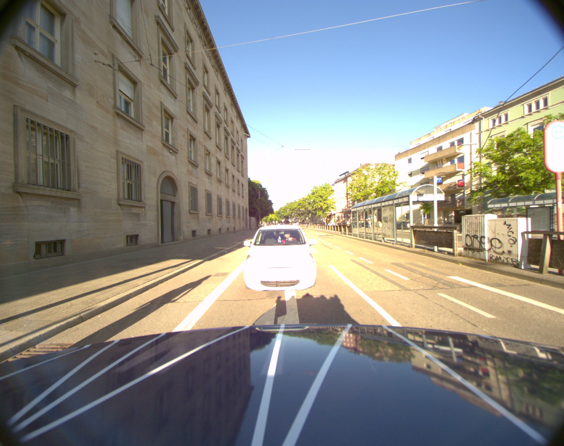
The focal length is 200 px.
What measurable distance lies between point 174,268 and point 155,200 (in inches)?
242

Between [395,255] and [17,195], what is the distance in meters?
13.2

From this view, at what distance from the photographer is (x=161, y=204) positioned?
41.0 feet

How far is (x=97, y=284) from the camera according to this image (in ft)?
17.5

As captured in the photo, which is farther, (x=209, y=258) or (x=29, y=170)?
(x=209, y=258)

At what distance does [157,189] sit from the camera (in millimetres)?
11557

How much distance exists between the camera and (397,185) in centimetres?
4065

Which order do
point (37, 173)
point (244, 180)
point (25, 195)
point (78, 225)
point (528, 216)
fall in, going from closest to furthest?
point (25, 195), point (37, 173), point (78, 225), point (528, 216), point (244, 180)

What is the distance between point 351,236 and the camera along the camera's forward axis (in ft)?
61.1

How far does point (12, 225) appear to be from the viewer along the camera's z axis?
543cm

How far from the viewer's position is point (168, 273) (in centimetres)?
664

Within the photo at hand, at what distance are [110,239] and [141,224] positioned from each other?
2.01 meters

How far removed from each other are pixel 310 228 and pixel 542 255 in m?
35.9

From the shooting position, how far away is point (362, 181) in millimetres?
40722

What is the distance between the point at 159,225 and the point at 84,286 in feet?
23.2

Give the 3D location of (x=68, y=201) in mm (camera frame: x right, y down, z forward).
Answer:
(-7334, -798, 6759)

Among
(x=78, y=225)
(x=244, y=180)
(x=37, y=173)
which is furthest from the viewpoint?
(x=244, y=180)

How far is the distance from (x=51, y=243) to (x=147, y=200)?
488 cm

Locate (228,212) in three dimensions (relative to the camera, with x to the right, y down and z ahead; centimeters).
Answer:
(-714, -161, 2599)

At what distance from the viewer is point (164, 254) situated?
9899 mm

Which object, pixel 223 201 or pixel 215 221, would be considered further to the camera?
pixel 223 201

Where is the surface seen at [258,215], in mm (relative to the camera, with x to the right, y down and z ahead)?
(-7116, -2760, 58241)
